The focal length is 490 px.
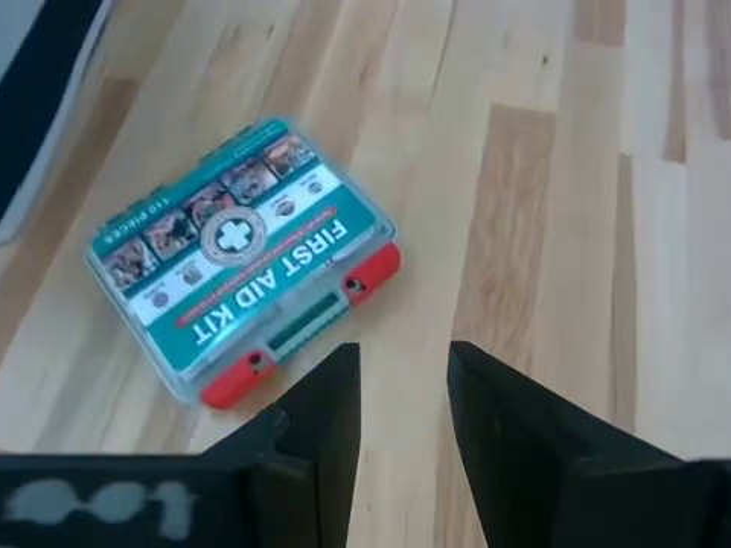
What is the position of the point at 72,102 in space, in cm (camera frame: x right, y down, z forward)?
(-22.1, -12.9, 37.0)

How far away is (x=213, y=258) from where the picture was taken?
0.265 meters

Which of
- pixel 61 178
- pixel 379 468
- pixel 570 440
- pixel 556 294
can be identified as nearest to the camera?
pixel 570 440

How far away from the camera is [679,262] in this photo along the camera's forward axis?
0.306 meters

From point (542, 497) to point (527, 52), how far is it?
15.15 inches

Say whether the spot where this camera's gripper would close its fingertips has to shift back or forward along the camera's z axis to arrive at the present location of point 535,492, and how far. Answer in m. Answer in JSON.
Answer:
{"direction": "back", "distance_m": 0.044}

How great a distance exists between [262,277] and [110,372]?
11.7cm

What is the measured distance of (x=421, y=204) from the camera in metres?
0.327

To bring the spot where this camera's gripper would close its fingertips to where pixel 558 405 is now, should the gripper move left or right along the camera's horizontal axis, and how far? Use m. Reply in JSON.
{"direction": "right", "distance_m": 0.019}

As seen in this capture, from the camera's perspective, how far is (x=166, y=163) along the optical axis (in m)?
0.346

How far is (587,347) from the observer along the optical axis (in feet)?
0.942

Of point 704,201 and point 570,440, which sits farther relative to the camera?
point 704,201

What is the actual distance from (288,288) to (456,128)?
0.178 m

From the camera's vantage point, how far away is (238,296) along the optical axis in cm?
25.6

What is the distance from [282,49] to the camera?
384 mm

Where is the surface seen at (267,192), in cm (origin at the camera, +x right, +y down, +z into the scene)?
(-5.6, -4.6, 28.0)

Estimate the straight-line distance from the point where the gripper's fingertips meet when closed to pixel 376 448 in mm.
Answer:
177

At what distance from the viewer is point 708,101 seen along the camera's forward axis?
0.355m

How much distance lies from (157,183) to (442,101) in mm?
210

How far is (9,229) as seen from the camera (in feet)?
1.070

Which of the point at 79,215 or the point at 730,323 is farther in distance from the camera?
the point at 79,215

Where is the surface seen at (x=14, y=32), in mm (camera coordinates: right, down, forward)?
(-213, -147, 298)

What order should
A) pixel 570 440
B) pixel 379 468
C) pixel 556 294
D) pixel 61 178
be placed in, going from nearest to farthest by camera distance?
pixel 570 440, pixel 379 468, pixel 556 294, pixel 61 178

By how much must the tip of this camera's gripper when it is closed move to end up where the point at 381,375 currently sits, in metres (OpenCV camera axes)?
(-0.001, 0.038, 0.176)

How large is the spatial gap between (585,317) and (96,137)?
0.356 metres

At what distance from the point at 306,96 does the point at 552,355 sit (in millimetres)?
247
